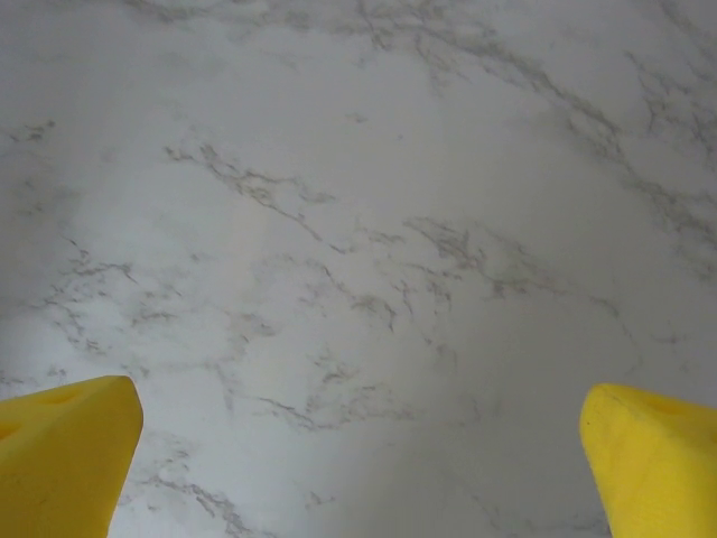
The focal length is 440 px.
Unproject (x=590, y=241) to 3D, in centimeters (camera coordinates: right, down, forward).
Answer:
(13.7, -1.5, 25.4)

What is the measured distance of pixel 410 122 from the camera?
25.7cm

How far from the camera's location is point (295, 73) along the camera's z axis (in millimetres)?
256

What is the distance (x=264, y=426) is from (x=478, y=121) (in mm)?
210

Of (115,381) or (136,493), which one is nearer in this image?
(115,381)

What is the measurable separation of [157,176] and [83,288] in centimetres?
7.1

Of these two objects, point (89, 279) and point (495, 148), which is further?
point (495, 148)

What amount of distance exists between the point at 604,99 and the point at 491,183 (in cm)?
9.5

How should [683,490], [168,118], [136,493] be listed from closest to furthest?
[683,490] < [136,493] < [168,118]

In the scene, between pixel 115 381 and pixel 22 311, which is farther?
pixel 22 311

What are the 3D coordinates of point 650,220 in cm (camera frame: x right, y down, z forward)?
(17.5, -2.8, 26.0)

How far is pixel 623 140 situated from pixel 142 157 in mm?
284

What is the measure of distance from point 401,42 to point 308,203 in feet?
0.383

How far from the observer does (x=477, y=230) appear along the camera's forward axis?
250 millimetres

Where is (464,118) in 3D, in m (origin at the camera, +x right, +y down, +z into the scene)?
(0.064, -0.089, 0.260)

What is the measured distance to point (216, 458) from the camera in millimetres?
219

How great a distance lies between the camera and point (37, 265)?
227 mm

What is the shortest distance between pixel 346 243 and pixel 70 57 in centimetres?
19.0

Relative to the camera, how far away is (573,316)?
24.6cm

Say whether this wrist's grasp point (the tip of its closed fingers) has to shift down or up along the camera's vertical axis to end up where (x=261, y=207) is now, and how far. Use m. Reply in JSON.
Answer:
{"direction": "up", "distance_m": 0.062}

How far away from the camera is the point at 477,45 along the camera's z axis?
0.269 meters

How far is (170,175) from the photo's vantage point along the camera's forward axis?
240 millimetres

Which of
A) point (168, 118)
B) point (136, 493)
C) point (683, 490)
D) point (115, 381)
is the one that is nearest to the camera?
point (683, 490)

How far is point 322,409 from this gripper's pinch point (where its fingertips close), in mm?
141

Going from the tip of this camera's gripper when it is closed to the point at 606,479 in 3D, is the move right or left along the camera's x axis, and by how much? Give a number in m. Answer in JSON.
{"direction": "right", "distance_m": 0.048}

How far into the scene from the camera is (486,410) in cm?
23.4

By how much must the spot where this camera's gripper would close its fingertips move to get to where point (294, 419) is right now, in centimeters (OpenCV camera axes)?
(-3.3, 4.9, 13.0)
